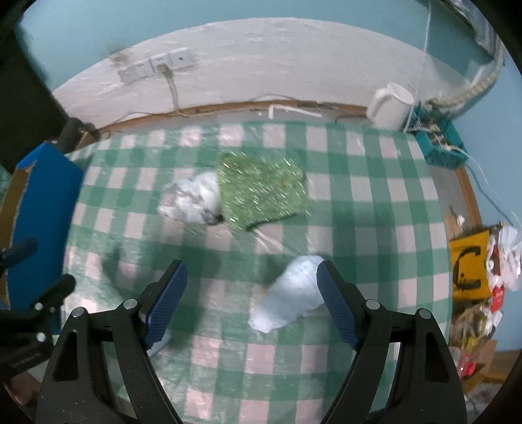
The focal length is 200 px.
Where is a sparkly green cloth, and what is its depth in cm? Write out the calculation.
Position in the image: (258, 192)
Edge pixels: (259, 159), (266, 221)
Span in the image = √((266 − 259)² + (221 − 159)²) = 62 px
Physical span ≈ 7.1 cm
Distance from the camera = focal length × physical span ÷ span in the image = 200 × 7.1 ÷ 62 = 22.9 cm
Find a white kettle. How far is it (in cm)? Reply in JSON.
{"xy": [390, 105], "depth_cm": 51.4}
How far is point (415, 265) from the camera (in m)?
0.191
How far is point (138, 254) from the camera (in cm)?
22.7
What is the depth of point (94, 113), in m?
0.722
